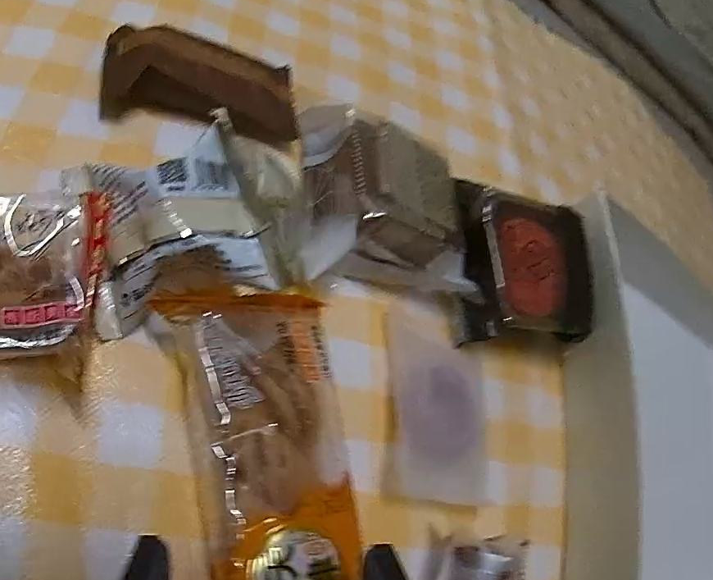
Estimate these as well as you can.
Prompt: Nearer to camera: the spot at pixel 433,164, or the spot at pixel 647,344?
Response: The spot at pixel 433,164 sits closer.

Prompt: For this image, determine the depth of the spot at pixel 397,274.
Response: It's roughly 9.8 inches from the lens.

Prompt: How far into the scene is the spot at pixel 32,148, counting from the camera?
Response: Its depth is about 7.5 inches.

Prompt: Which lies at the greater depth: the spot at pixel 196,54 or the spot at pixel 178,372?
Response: That's the spot at pixel 196,54.

